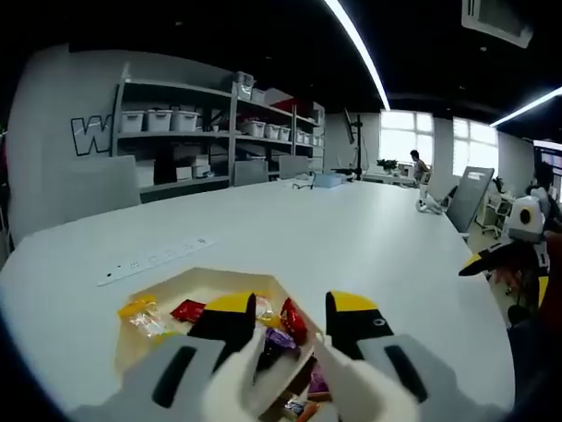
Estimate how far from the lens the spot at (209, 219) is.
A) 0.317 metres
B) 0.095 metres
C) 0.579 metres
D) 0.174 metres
C)
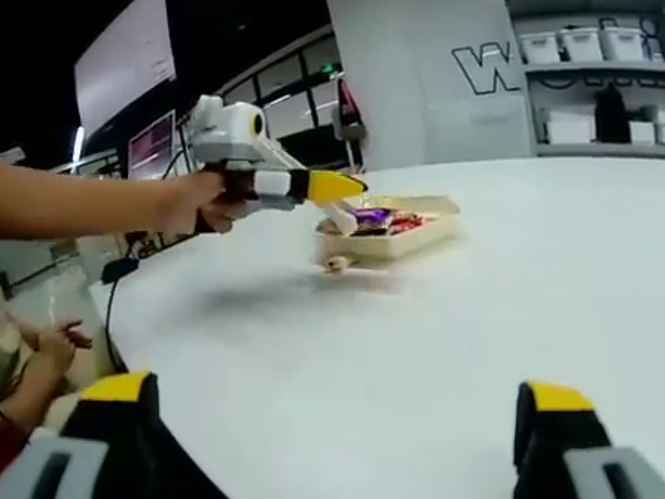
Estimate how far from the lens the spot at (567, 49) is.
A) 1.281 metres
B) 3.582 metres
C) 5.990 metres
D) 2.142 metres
A)
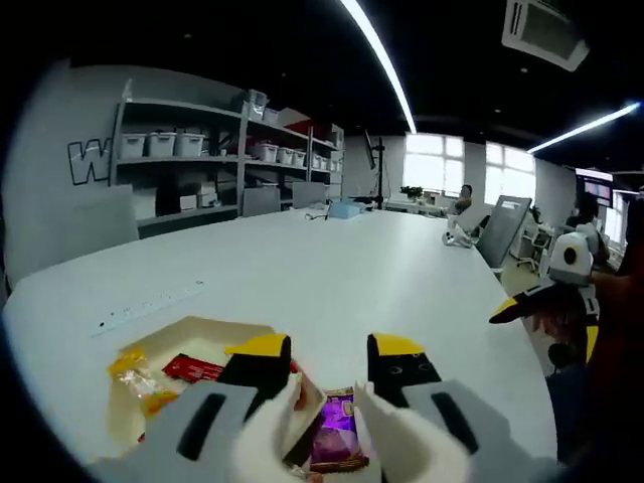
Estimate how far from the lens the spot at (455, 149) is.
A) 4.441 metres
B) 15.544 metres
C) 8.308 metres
A)
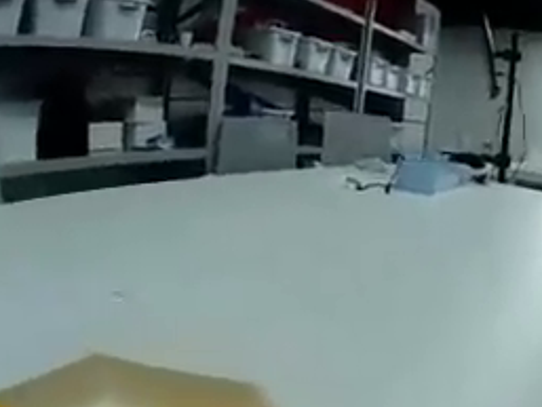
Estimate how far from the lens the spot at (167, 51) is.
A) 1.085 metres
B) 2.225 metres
B)
